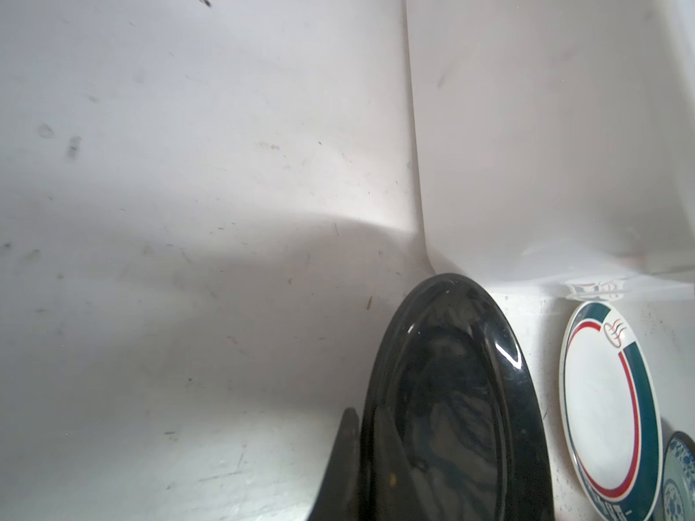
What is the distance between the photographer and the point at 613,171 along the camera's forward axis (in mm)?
91

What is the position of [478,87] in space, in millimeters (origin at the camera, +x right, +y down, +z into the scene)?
(71, -87, 152)

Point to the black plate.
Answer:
[445, 406]

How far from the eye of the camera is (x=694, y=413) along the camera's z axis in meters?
0.384

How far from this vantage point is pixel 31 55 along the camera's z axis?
13.0cm

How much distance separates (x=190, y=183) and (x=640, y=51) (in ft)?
0.586

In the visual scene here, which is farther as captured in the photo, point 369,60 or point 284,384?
point 369,60

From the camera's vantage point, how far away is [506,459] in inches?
5.80

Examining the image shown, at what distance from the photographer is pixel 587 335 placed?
0.280 meters

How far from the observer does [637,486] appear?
10.32 inches

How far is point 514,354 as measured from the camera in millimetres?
158

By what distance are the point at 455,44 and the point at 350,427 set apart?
20.1 centimetres

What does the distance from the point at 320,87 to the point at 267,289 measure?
5.18 inches

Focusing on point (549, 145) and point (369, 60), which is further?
point (369, 60)

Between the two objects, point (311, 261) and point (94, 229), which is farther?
point (311, 261)

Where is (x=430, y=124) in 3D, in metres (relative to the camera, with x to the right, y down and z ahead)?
(0.057, -0.087, 0.196)

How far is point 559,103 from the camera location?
0.108 meters

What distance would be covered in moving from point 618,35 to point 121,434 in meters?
0.220
